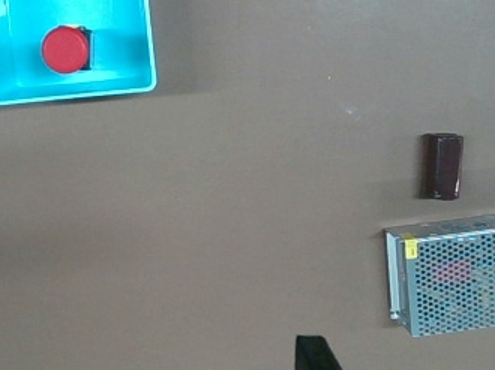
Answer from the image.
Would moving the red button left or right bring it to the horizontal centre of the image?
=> right
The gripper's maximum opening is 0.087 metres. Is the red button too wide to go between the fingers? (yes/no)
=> no
